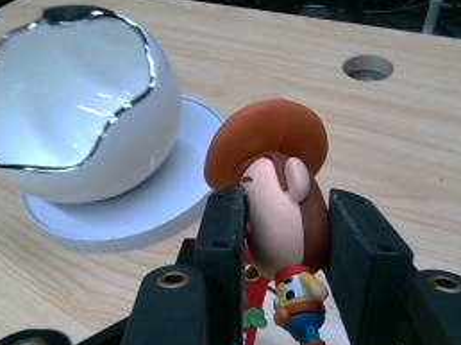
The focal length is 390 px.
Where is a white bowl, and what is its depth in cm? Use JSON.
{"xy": [70, 104], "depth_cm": 30.5}
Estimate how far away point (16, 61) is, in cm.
27.2
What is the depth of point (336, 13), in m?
1.788
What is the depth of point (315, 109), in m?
0.349
